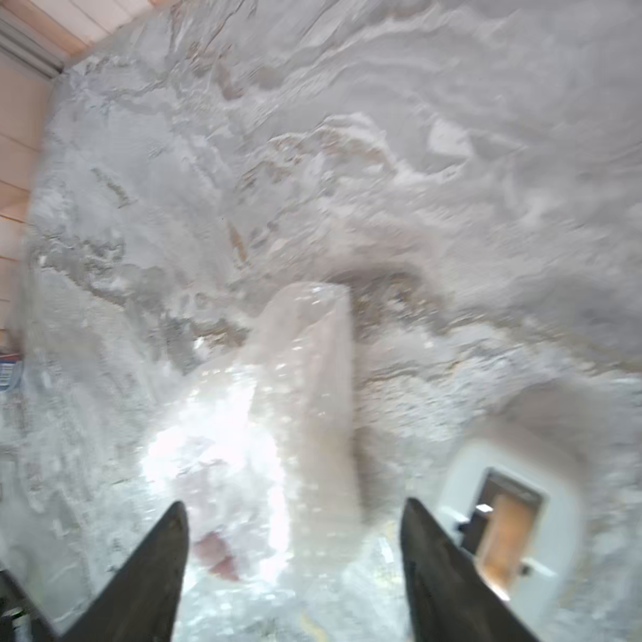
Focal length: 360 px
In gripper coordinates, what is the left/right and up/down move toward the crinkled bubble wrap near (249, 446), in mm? 25mm to the left, 42mm down
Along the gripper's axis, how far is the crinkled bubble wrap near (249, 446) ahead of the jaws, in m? ~0.066m
